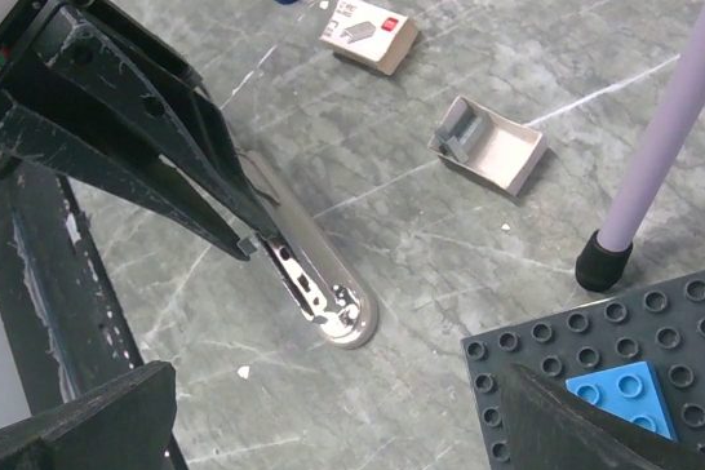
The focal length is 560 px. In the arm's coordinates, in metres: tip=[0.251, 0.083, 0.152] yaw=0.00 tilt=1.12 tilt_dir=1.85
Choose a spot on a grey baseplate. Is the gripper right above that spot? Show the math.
Grey baseplate: pixel (700, 326)
Where the gripper would land: (492, 392)
Gap right in the image ≈ 0.090 m
Gap up in the image ≈ 0.025 m
Image right, in the arm's axes = (cos(yaw), sin(yaw)) = (cos(0.00), sin(0.00)) = (1.000, 0.000)
Image up, in the arm's axes = (-sin(yaw), cos(yaw)) = (0.000, 1.000)
Move = gap right × image right + gap up × image up = 0.090 × (1.000, 0.000) + 0.025 × (0.000, 1.000) = (0.090, 0.025) m
Goal = tip + move = (0.251, 0.083) + (0.090, 0.025) = (0.341, 0.108) m
Distance to move = √(0.090² + 0.025²) = 0.093 m
Lined up (within 0.02 m)? 0.093 ≥ 0.02, so no
